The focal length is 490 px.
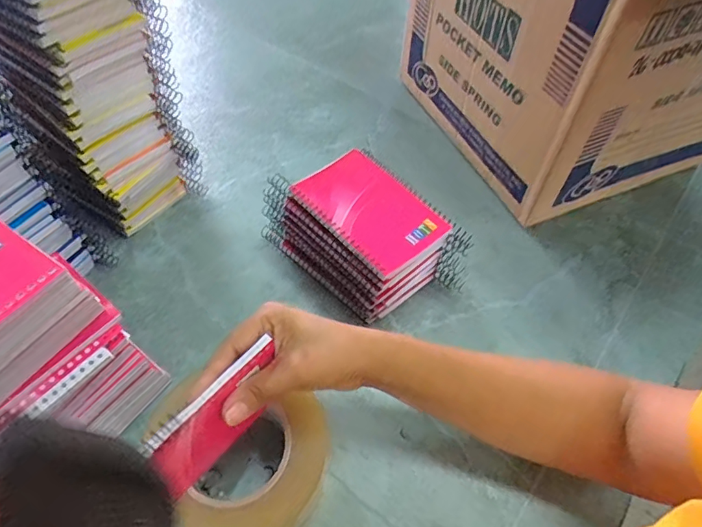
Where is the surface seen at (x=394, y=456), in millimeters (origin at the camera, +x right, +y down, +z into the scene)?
(36, 157, 400)

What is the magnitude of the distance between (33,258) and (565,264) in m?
0.467

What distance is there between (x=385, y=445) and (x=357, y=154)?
0.876 feet

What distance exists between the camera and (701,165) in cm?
59.7

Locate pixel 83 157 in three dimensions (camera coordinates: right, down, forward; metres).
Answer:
(-0.244, -0.097, 0.449)

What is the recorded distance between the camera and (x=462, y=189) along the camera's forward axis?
560mm

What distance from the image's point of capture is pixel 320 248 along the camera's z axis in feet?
1.465

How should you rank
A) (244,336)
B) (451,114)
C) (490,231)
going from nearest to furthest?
(244,336), (490,231), (451,114)

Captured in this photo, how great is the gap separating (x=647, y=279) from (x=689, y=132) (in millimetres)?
168

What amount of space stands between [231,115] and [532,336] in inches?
18.03

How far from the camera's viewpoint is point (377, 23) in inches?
32.26

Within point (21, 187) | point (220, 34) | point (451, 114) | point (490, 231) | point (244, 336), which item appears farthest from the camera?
point (220, 34)

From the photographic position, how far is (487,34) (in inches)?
18.90

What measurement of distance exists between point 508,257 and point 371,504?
27.6cm

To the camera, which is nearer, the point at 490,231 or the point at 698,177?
the point at 490,231

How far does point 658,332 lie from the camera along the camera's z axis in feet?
1.557

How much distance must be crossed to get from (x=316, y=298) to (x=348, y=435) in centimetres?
13.9

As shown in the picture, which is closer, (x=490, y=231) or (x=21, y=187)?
(x=21, y=187)

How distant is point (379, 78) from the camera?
0.723 metres

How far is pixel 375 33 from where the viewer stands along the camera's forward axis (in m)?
0.811

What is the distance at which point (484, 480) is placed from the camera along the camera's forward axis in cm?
38.8

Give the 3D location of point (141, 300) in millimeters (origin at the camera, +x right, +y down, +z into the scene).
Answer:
(-203, 36, 477)

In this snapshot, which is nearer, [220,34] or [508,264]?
[508,264]
